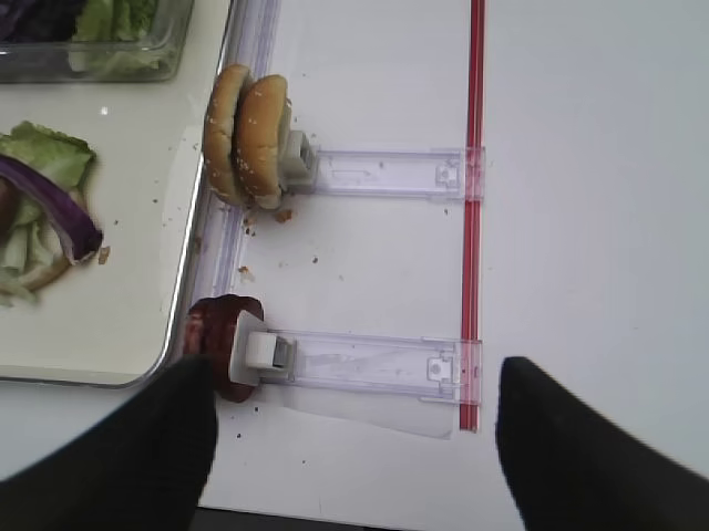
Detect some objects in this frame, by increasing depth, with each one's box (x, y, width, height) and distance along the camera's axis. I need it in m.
- red strip: [460, 0, 25, 431]; 0.322 m
- clear plastic rail: [261, 331, 220, 73]; 0.332 m
- green lettuce leaf: [0, 226, 29, 49]; 0.355 m
- green lettuce leaf: [0, 269, 37, 34]; 0.357 m
- green lettuce leaf: [29, 222, 25, 45]; 0.361 m
- white tray: [0, 0, 230, 385]; 0.363 m
- clear plastic rail: [311, 149, 173, 51]; 0.373 m
- green lettuce leaf: [0, 122, 95, 105]; 0.379 m
- clear plastic container: [0, 0, 194, 83]; 0.400 m
- green lettuce leaf: [86, 48, 90, 29]; 0.402 m
- green lettuce leaf: [72, 0, 42, 42]; 0.408 m

